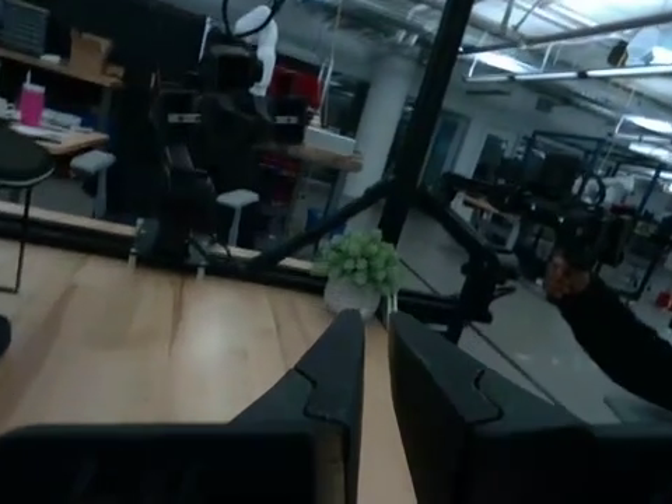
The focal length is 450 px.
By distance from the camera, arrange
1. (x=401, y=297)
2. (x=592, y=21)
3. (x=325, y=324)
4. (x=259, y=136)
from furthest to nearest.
(x=592, y=21) > (x=401, y=297) > (x=325, y=324) > (x=259, y=136)

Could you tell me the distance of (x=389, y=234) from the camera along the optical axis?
0.81 m

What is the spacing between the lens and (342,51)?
5028 millimetres

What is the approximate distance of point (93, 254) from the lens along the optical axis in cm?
72.2

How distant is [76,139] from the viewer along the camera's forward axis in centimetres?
208.5

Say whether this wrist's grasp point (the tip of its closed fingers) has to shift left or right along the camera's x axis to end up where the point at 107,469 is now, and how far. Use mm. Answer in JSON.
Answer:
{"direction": "left", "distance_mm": 28}

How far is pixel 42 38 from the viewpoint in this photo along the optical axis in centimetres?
339.8

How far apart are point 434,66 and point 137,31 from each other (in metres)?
3.48

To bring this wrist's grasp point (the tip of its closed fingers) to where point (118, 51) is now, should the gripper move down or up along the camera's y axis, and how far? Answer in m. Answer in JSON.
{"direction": "up", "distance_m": 1.568}

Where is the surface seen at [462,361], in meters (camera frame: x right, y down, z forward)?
(0.022, 0.019, 0.077)

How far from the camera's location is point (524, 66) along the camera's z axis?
5225 millimetres

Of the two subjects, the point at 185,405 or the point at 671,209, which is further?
the point at 671,209

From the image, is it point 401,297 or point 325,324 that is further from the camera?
point 401,297

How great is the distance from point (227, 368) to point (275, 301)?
23.4cm

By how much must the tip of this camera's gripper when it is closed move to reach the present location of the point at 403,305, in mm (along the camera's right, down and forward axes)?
(127, 89, 807)

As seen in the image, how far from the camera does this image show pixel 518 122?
5.24 meters

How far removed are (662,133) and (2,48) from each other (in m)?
6.36

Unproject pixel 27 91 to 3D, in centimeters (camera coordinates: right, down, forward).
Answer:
(-133.2, -69.2, 193.4)

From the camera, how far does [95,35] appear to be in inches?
135.16

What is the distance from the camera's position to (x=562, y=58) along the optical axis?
5.14 m

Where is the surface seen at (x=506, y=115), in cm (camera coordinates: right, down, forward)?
(196.3, -157.4, 523.0)

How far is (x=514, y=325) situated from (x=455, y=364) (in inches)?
158.30

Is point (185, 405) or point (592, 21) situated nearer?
point (185, 405)

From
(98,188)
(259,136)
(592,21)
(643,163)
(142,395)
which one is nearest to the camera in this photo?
(142,395)

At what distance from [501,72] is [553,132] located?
0.92 metres

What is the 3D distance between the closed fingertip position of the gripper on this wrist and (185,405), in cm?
38.2

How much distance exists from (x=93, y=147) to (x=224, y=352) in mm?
2047
